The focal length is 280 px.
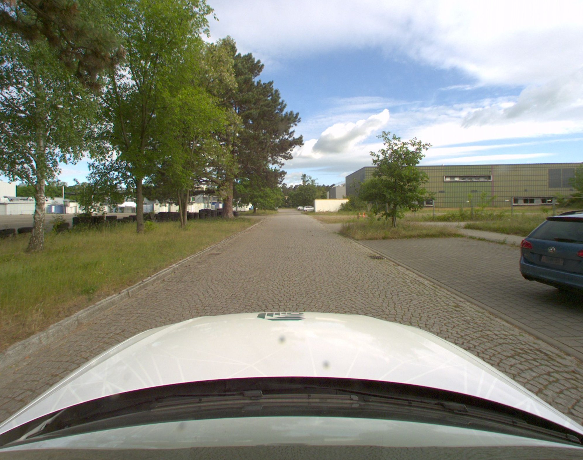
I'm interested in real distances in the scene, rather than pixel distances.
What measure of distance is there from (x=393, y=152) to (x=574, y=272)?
38.8 feet

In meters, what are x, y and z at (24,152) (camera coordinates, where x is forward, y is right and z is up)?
(8.07, -8.20, 2.34)

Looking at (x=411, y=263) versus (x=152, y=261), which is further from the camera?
(x=411, y=263)

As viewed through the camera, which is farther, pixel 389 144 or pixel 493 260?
pixel 389 144

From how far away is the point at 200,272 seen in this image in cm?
706

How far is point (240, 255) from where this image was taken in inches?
381

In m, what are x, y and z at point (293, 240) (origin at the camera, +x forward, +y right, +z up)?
(13.38, 0.03, -0.45)

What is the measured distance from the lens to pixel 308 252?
9.84m

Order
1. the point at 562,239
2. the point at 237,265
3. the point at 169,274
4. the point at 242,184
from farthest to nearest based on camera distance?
the point at 242,184, the point at 237,265, the point at 169,274, the point at 562,239

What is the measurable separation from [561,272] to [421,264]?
11.6 ft

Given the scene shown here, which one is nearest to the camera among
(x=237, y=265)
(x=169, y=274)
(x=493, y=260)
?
(x=169, y=274)

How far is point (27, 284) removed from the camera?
4318 mm

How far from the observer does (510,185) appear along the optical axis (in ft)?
218

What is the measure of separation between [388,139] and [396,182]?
7.62ft

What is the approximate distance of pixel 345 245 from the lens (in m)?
11.9

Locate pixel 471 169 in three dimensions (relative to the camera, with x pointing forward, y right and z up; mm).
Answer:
(66151, 41080, 13780)

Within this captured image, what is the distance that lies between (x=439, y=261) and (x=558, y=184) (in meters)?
81.5

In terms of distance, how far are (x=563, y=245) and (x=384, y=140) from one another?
1226cm

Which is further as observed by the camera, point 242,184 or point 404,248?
point 242,184

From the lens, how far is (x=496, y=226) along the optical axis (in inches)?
594

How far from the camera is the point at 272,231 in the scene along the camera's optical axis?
1830 cm

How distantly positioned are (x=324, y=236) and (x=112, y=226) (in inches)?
473

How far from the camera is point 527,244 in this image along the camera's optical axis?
5.29 metres
